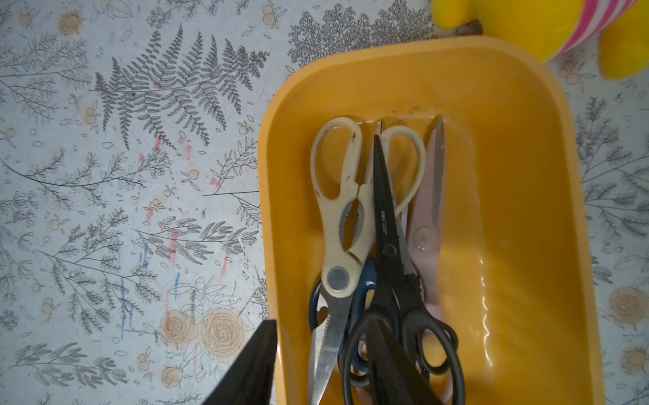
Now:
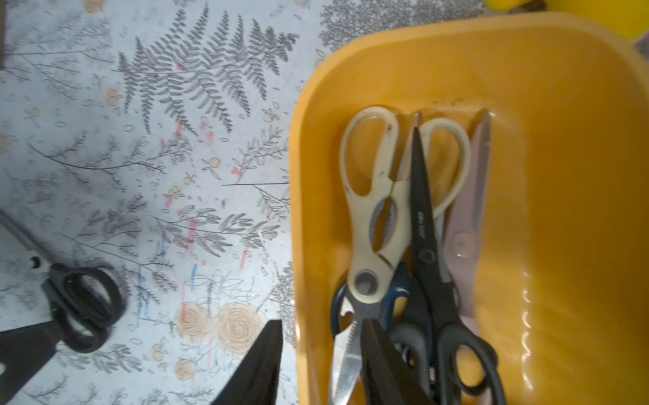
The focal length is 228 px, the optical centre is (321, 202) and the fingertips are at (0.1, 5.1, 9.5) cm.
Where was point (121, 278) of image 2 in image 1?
[104, 292]
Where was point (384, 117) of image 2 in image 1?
[349, 126]
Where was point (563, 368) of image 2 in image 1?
[518, 345]
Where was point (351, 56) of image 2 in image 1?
[313, 74]
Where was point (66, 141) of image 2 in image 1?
[43, 160]
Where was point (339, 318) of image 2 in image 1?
[317, 313]
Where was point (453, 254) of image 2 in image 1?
[416, 248]
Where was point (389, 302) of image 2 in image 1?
[360, 295]
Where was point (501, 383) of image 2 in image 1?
[459, 362]
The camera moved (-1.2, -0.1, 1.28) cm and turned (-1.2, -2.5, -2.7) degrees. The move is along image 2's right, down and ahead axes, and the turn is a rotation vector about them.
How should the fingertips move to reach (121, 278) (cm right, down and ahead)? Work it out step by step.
Same point in image 1: (104, 292)
Lens distortion: small
Corrected for the turn = (104, 292) rotated by (1.2, 2.5, 2.7) degrees = (120, 274)
Shift in y = 274 - 278 = -4 px, too small to triangulate
Estimated depth ≈ 19.4 cm
Right of the camera ≈ -17.1 cm
Down from the camera ≈ 6.1 cm
From the fingertips = (right, down, depth) - fingertips = (-17.1, 6.1, 19.4) - (0.1, 5.1, 9.5) = (-17.2, 1.0, 9.9) cm
Between the fingers? no
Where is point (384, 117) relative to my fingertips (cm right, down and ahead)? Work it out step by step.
Same point in image 1: (349, 126)
Lens distortion: small
Corrected for the turn = (349, 126) rotated by (1.2, 2.5, 2.7) degrees = (363, 122)
Shift in x = 363 - 384 = -21 px
Pixels from centre = 363 - 321 = 42 px
Depth = (focal length × move right - pixels from centre × move ahead) / shift = (228 × (-1.2) - 42 × 1.28) / (-21) = (-273.6 - 53.76) / (-21) = -327.36 / (-21) = 15.6 cm
Right of the camera ≈ 4.3 cm
Down from the camera ≈ -5.4 cm
From the fingertips = (right, down, depth) - fingertips = (4.3, -5.4, 15.6) - (0.1, 5.1, 9.5) = (4.2, -10.5, 6.1) cm
Between the fingers? no
